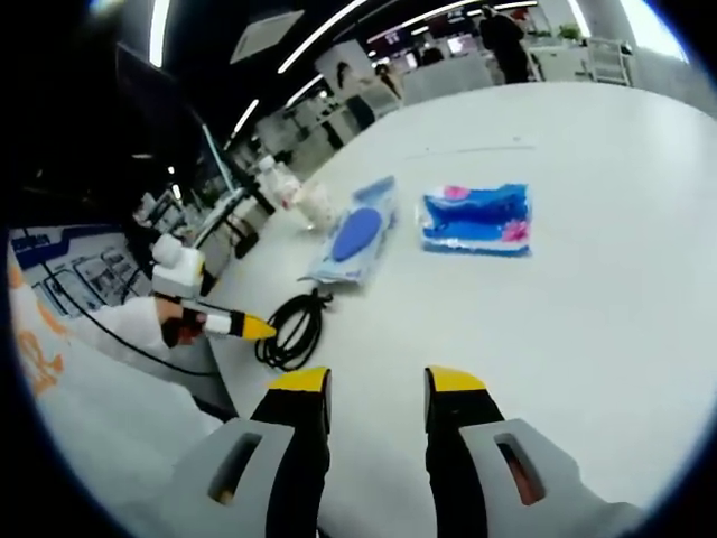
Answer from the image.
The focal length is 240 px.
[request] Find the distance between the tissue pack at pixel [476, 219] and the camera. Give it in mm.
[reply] Roughly 246 millimeters
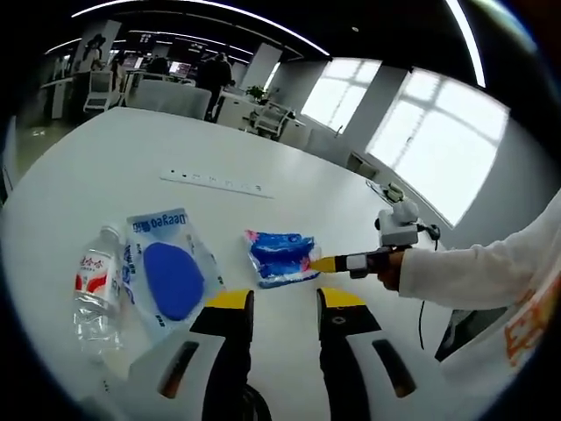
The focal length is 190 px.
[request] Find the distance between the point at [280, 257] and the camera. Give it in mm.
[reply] Roughly 299 millimeters
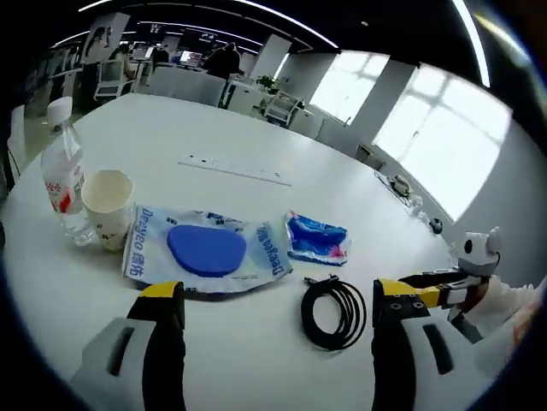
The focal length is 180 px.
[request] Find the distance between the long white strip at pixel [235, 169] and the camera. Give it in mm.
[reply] Roughly 412 millimeters
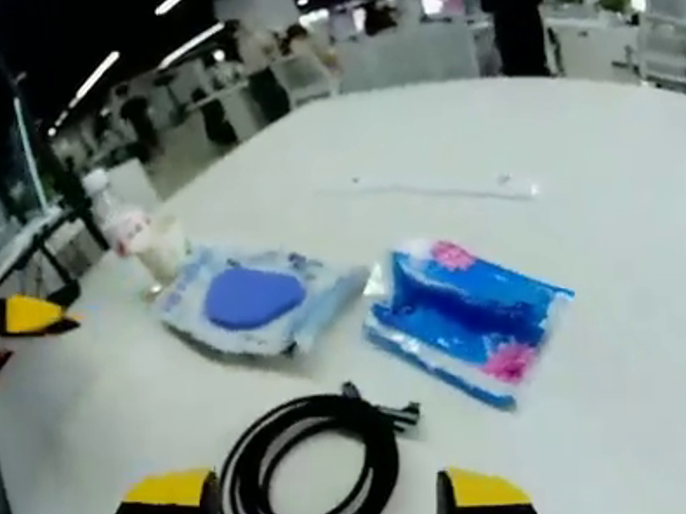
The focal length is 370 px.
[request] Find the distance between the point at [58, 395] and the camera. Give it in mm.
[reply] Roughly 331 millimeters
